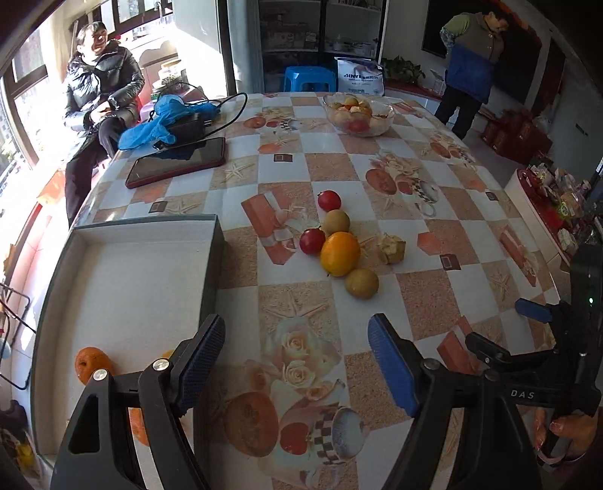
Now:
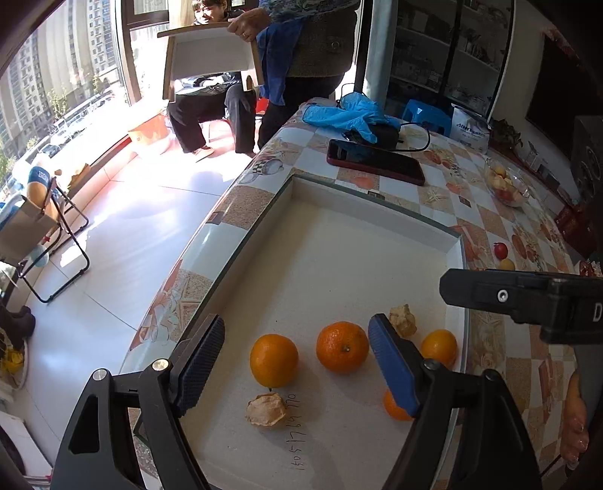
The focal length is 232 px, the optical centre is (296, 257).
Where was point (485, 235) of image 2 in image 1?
[310, 188]
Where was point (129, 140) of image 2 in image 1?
[40, 206]
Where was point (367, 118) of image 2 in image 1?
[164, 120]
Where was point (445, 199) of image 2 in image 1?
[249, 168]
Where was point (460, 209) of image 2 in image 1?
[271, 170]
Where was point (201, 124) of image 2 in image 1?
[96, 168]
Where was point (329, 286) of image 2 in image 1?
[103, 322]
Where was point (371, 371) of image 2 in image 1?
hidden
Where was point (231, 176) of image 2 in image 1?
hidden
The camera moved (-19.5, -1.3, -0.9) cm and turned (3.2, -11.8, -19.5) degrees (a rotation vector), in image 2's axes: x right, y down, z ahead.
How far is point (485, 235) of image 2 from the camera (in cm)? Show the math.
Same point in image 1: (310, 188)
Lens distortion: too large to triangulate
Depth ≈ 26.3 cm
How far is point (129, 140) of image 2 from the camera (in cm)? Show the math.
Same point in image 1: (40, 206)
Lens distortion: too large to triangulate
Depth ≈ 127.6 cm
